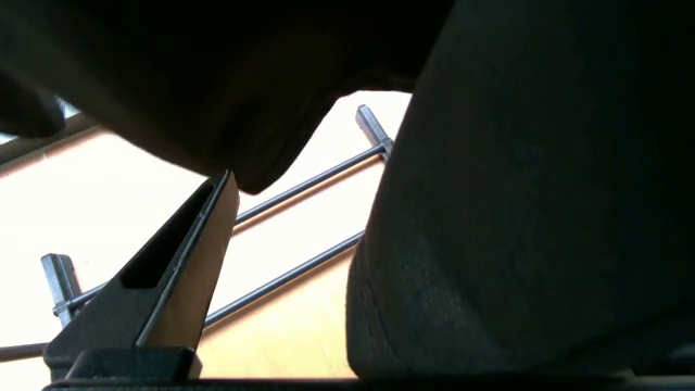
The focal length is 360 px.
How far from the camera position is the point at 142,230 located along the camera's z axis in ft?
3.037

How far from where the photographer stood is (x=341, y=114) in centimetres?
98.8

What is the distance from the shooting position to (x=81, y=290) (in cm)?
87.6
